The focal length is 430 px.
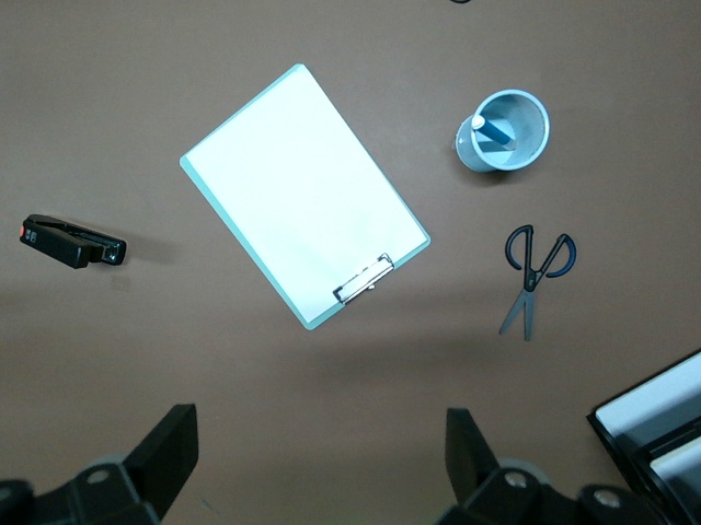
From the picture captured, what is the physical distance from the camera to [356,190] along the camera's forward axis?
59.3 centimetres

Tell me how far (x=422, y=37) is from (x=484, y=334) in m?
0.42

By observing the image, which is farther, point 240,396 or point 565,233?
point 240,396

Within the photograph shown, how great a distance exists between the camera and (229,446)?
0.65 m

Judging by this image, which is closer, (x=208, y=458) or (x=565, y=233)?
(x=565, y=233)

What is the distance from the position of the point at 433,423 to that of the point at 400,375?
89 millimetres

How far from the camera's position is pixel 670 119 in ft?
1.85

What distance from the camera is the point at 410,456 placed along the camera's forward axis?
0.64m

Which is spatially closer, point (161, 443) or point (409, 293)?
point (161, 443)

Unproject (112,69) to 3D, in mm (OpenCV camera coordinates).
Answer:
(-340, -275, 592)

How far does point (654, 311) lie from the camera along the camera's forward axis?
0.59m

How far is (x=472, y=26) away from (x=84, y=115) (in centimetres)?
55.5

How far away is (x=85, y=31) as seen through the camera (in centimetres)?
58.7

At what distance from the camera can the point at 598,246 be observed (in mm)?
588

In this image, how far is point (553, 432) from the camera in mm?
620

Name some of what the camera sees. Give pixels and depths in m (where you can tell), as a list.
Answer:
- pale blue mesh cup (524,153)
- blue marker (498,135): 0.530 m

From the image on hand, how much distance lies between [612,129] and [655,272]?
0.21 m

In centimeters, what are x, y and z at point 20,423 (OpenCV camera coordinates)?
(-52.3, 25.1, 66.0)
